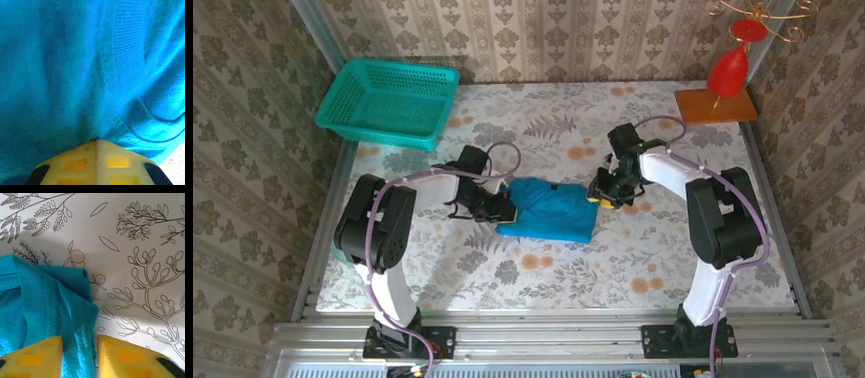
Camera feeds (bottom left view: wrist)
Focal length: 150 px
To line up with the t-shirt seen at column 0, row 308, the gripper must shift left.
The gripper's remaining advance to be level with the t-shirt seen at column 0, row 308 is 3.0 centimetres.
